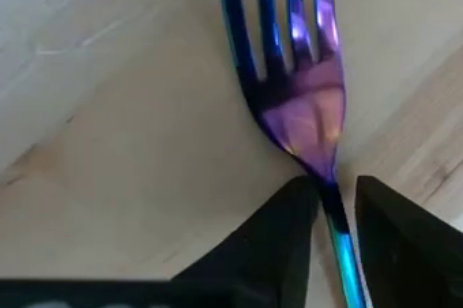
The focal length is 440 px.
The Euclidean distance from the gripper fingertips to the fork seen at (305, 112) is 3.0 centimeters.
